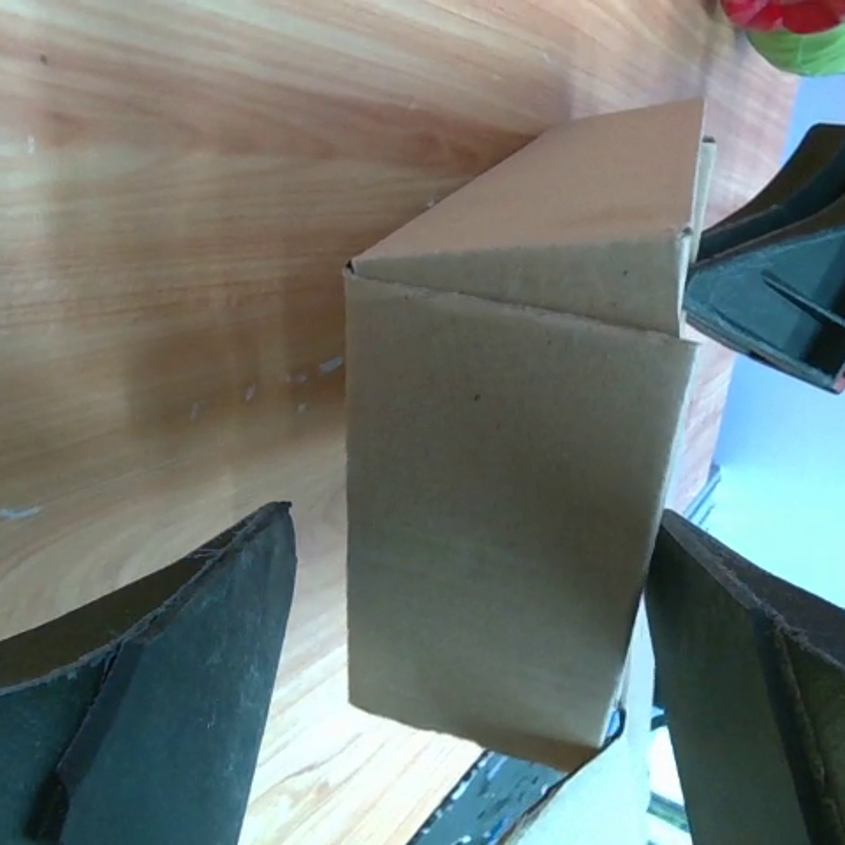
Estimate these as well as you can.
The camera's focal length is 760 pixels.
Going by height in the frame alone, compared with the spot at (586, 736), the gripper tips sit higher.
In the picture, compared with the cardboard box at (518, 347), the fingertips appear lower.
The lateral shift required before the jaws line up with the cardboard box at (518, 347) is 0.008 m to the right.
